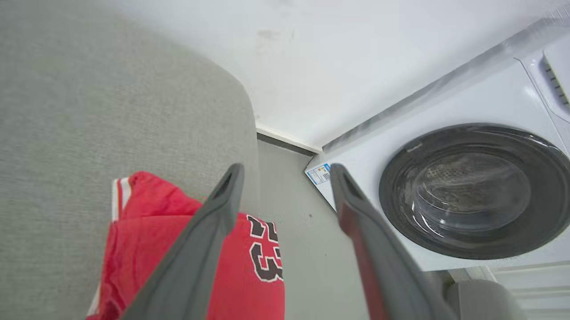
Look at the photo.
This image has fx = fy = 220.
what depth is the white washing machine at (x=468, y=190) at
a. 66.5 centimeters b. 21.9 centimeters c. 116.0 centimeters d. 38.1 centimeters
a
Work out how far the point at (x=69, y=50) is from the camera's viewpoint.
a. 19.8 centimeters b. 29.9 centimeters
a
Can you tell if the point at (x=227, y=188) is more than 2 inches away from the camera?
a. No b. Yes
b
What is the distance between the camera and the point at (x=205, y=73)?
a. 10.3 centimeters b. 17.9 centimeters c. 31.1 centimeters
c
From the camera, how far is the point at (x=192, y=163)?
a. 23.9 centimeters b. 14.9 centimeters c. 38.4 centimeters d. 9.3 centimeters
a
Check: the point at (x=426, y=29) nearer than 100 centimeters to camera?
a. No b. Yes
b
